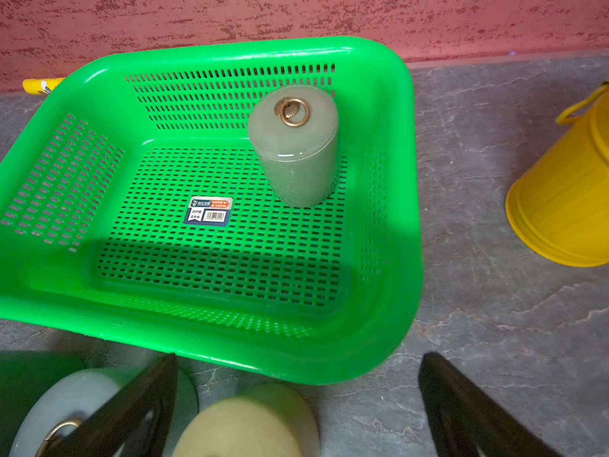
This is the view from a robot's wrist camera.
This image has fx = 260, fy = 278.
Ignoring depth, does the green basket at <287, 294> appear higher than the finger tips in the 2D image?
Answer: Yes
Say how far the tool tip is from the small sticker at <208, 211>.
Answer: Around 236 mm
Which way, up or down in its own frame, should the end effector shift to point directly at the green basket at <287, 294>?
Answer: Down
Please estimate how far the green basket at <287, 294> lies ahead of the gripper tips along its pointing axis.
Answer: Around 136 mm
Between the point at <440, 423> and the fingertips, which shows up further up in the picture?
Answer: The fingertips
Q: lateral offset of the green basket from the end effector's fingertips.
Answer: Left 8 mm
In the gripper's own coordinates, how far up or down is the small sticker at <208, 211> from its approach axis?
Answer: Down 34 mm
